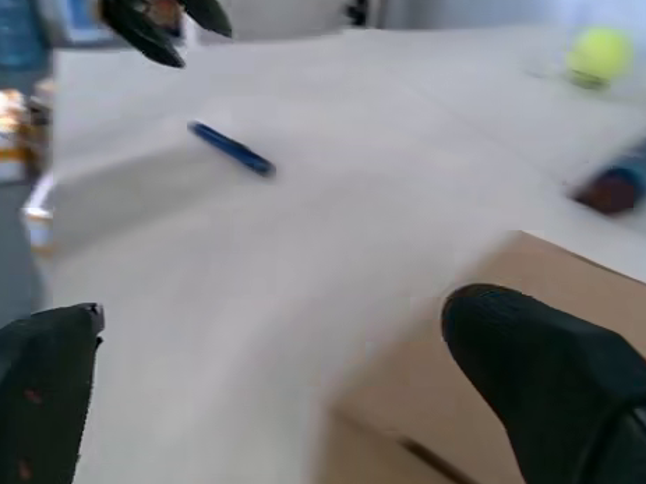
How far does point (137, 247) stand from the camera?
1.116 feet

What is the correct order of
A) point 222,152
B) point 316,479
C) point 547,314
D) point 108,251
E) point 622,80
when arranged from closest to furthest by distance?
point 547,314, point 316,479, point 108,251, point 222,152, point 622,80

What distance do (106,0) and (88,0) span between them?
0.053 ft

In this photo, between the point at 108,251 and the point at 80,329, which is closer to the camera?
the point at 80,329

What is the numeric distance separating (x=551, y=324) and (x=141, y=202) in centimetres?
34.6

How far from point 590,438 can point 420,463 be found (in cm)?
10.3

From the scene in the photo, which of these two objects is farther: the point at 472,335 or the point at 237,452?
the point at 237,452

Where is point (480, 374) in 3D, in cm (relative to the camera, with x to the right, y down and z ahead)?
(2.7, 2.3, 9.7)

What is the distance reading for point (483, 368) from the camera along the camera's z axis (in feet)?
0.314

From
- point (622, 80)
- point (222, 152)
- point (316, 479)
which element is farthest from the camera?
point (622, 80)

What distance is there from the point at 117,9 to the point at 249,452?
1.098ft

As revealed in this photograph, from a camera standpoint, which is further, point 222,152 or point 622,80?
point 622,80

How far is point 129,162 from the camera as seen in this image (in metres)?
0.433

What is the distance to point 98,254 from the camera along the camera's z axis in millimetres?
330

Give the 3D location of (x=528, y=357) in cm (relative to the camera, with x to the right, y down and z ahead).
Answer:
(3.0, 1.7, 8.2)

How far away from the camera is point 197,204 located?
387 millimetres

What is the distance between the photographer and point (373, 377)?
0.186 m

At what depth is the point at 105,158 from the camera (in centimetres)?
43.4

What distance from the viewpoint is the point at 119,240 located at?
345mm

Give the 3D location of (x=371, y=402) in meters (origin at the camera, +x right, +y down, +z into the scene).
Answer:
(0.015, 0.052, 0.176)

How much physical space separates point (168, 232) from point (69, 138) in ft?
0.581

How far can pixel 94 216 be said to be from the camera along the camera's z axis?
1.195ft
